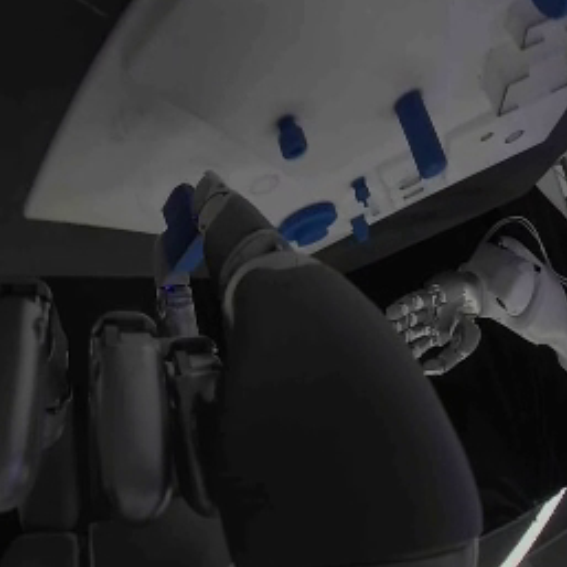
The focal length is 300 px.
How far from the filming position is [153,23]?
0.079 meters

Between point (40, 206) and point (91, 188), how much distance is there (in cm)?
3.3

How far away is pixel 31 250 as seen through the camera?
0.552 feet

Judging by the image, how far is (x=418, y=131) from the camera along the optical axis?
14.3cm

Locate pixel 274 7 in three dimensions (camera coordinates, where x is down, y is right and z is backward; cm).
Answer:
(-7.4, 0.0, -8.4)

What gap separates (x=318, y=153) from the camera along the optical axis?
17.7 cm

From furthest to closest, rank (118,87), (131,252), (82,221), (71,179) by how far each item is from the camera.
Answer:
(131,252) → (82,221) → (71,179) → (118,87)

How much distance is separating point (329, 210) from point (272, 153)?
0.465 feet

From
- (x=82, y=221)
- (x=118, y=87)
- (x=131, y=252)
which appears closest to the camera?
(x=118, y=87)

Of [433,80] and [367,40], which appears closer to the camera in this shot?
[367,40]

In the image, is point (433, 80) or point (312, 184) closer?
point (433, 80)

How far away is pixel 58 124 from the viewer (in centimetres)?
10.4

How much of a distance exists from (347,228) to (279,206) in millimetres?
168

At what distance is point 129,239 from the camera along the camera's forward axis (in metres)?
0.221

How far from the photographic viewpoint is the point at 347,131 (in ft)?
0.537

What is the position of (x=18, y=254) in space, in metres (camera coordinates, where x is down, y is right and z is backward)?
(-0.021, -0.194, -0.163)

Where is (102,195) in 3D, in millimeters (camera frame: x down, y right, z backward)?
(-44, -105, -152)

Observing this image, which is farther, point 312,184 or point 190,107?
point 312,184

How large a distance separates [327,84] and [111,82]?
93mm

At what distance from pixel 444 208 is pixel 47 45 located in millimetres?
550

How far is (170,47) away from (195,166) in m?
0.085

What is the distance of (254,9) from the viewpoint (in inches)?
3.26

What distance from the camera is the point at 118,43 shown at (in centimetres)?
8.4
